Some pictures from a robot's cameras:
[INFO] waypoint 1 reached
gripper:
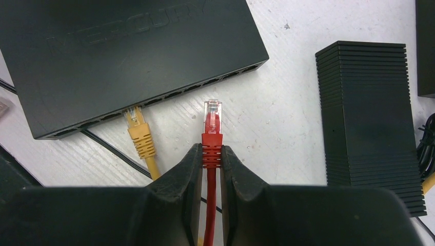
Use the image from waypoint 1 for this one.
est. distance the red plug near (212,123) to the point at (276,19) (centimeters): 11.7
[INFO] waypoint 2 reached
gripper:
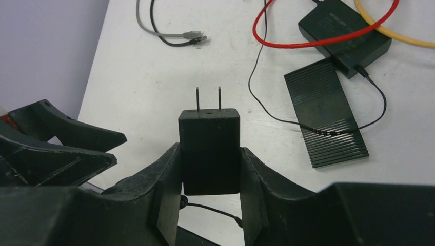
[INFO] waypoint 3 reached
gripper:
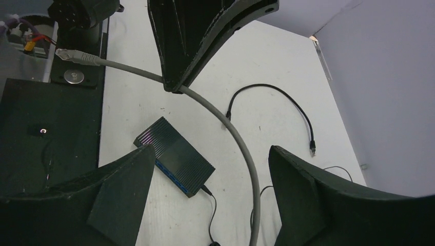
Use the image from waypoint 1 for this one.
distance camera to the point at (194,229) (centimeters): 8.3
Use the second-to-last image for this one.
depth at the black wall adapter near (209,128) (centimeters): 12.4
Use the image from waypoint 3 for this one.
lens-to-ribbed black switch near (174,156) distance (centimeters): 38.9
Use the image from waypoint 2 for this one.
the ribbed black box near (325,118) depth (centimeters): 28.7
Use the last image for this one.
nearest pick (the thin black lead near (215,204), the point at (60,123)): point at (60,123)
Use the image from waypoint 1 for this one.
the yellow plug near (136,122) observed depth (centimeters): 14.6
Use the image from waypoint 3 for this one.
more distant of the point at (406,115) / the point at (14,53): point at (406,115)
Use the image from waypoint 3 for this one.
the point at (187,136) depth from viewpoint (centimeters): 44.4
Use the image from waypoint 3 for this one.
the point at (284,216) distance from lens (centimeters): 11.6
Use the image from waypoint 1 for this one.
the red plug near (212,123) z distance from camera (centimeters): 14.1
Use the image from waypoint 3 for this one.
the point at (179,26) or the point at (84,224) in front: point at (84,224)
